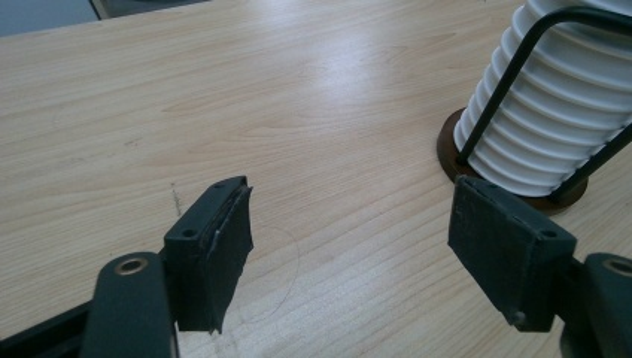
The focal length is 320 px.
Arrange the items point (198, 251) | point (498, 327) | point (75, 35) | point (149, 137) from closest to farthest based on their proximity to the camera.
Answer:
point (198, 251) → point (498, 327) → point (149, 137) → point (75, 35)

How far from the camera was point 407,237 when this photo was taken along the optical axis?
0.211 m

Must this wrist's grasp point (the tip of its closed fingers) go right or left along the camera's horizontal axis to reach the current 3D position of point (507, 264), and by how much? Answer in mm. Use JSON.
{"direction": "right", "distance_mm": 36}

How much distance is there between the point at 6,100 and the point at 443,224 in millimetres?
367

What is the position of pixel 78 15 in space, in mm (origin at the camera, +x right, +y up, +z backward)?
(-838, 576, -1130)

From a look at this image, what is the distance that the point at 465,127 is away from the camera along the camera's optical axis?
23.5 cm

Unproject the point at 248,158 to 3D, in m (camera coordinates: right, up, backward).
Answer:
(-0.052, 0.015, -0.245)

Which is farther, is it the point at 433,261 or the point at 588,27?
the point at 433,261

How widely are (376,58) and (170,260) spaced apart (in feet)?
1.033

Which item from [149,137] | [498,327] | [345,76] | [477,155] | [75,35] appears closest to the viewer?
[498,327]

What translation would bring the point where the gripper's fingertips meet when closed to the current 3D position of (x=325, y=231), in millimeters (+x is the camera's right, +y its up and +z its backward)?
(-3, -27, -97)

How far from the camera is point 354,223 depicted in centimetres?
21.6

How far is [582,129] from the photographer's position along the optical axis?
177 millimetres

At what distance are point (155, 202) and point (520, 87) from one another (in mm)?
238

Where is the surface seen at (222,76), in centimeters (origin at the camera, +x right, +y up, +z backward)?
(-8.8, 9.7, -30.6)

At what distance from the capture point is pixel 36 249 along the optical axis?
19.5cm

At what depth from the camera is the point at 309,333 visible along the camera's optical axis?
17.3 centimetres

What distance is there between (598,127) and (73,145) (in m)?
0.347

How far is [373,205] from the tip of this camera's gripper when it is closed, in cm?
11.6

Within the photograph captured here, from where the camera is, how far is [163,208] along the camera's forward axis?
216mm

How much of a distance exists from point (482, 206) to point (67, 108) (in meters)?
0.323

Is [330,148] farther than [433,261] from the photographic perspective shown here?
Yes

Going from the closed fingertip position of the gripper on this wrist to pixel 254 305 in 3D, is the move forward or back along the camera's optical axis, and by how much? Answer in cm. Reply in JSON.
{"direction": "forward", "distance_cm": 6.7}

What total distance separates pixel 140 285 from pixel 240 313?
0.129 m

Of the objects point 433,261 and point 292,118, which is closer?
point 433,261

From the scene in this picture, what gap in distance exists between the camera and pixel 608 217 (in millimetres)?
227

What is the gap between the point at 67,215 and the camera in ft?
0.689
